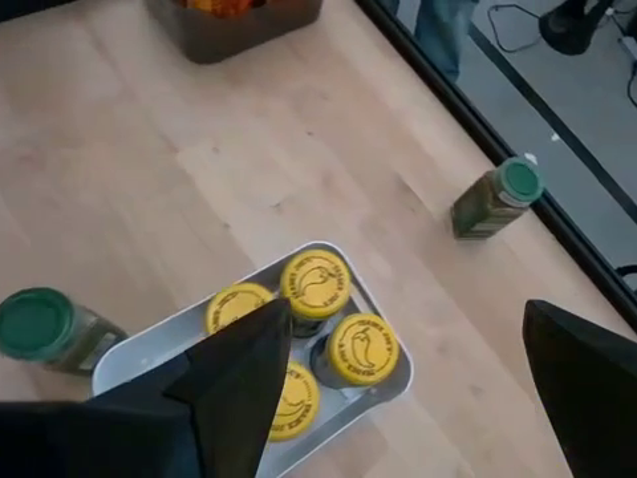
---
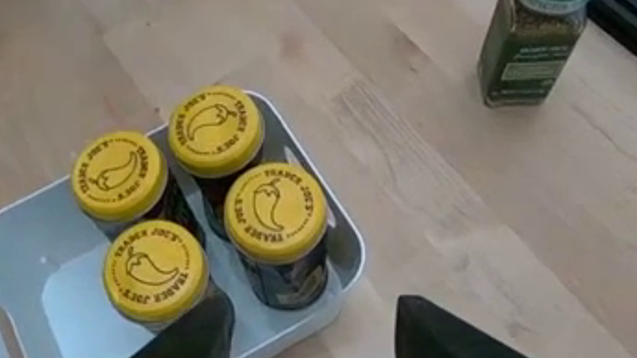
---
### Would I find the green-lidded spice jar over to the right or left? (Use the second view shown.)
right

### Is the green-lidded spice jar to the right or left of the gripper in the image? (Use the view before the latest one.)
left

